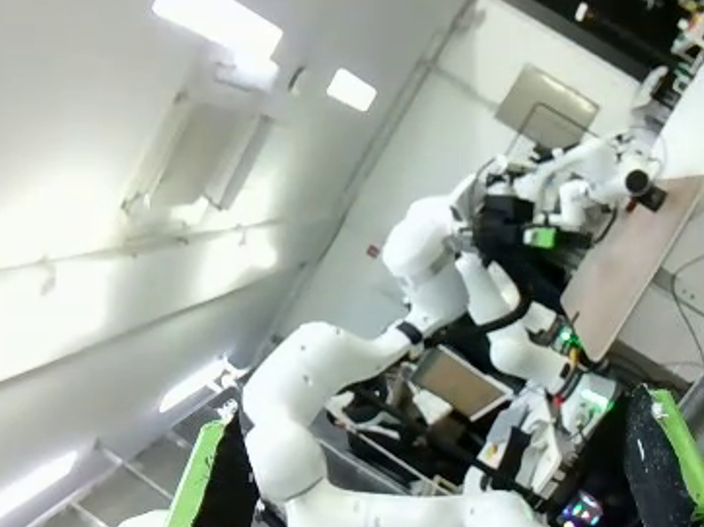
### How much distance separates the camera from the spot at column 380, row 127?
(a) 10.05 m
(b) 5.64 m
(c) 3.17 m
b

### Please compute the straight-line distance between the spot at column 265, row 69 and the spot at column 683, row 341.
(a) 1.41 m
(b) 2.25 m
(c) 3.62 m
b

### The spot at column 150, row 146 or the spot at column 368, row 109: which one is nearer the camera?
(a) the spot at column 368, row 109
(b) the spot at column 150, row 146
b

